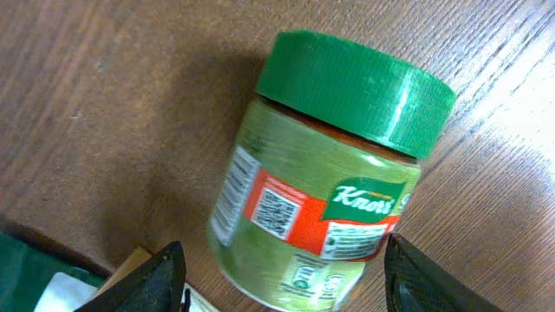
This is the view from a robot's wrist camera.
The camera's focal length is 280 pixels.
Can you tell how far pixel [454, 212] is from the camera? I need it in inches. 6.1 inches
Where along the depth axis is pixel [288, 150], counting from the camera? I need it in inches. 3.2 inches
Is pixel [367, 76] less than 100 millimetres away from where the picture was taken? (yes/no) yes
